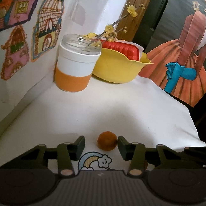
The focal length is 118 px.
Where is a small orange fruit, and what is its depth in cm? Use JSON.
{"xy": [107, 140], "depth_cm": 16.4}
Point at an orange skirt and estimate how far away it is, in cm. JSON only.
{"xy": [197, 88], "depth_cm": 63.8}
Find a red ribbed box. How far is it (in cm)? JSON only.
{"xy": [120, 49], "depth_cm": 27.3}
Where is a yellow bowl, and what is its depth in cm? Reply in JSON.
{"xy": [120, 68], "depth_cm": 26.5}
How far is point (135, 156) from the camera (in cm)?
8.0
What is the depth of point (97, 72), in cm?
29.3
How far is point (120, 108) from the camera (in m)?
0.264
